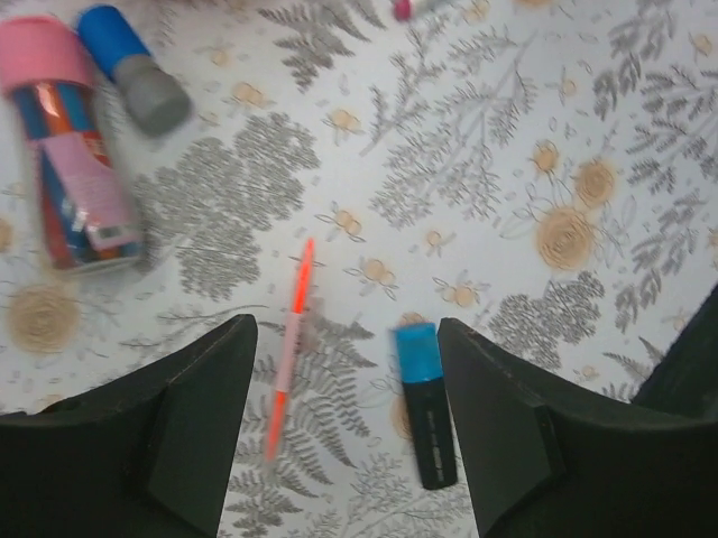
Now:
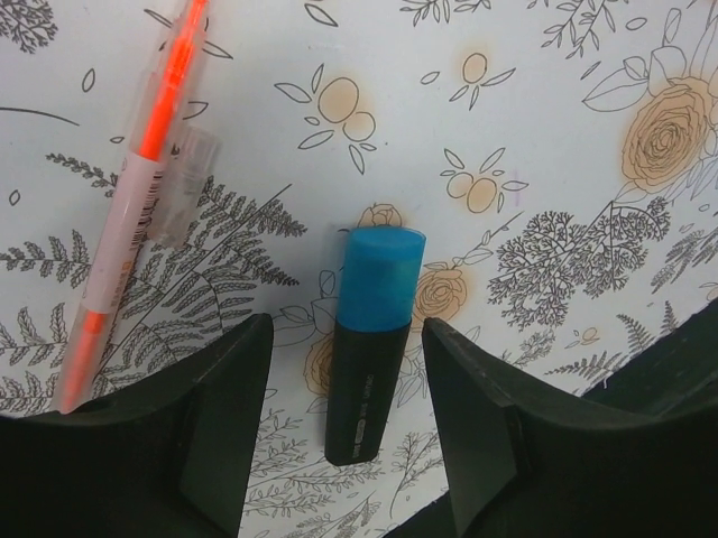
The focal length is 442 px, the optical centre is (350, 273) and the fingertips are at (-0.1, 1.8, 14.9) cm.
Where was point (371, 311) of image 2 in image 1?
[419, 368]
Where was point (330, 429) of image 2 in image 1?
[418, 460]
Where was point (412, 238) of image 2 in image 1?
[431, 325]
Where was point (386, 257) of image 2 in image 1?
[419, 335]
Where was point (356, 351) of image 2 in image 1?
[417, 397]
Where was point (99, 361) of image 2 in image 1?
[282, 426]
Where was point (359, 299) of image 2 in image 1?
[410, 362]
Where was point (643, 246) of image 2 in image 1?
[591, 303]
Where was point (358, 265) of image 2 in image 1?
[404, 342]
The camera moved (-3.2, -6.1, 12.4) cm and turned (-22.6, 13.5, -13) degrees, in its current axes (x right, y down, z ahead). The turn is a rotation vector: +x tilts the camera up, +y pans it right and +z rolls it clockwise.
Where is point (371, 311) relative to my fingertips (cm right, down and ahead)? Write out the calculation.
Same point in image 1: (419, 368)
Lens distortion: small
Without the rotation = (419, 368) rotated by (22.6, -13.5, 13) degrees = (311, 193)
Disparity in y = 193 - 311 = -118 px
Pixels from centre = 193 - 273 = -80 px
Depth = (focal length × move down - pixels from centre × move ahead) / disparity = (442 × (-6.1) - (-80) × 12.4) / (-118) = (-2696.2 - (-992)) / (-118) = -1704.2 / (-118) = 14.4 cm
Right of the camera = (x - centre x) × depth / focal length = (371 - 350) × 14.4 / 442 = 0.7 cm
Down from the camera = (y - centre y) × depth / focal length = (311 - 273) × 14.4 / 442 = 1.2 cm
From the fingertips = (right, down, depth) - fingertips = (0.7, 1.2, 14.4) - (-0.1, 1.8, 14.9) = (0.8, -0.6, -0.5) cm
Between the fingers? yes
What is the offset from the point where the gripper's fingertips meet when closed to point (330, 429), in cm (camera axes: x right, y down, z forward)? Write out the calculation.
Same point in image 1: (418, 460)
Lens distortion: small
Without the rotation = (418, 460) rotated by (22.6, -13.5, 13) degrees = (290, 274)
Disparity in y = 274 - 429 = -155 px
Pixels from centre = 274 - 273 = 1 px
Depth = (focal length × move down - pixels from centre × move ahead) / disparity = (442 × (-6.1) - 1 × 12.4) / (-155) = (-2696.2 - 12.4) / (-155) = -2708.6 / (-155) = 17.5 cm
Right of the camera = (x - centre x) × depth / focal length = (330 - 350) × 17.5 / 442 = -0.8 cm
Down from the camera = (y - centre y) × depth / focal length = (429 - 273) × 17.5 / 442 = 6.2 cm
From the fingertips = (right, down, depth) - fingertips = (-0.8, 6.2, 17.5) - (-0.1, 1.8, 14.9) = (-0.7, 4.4, 2.6) cm
Between the fingers? no
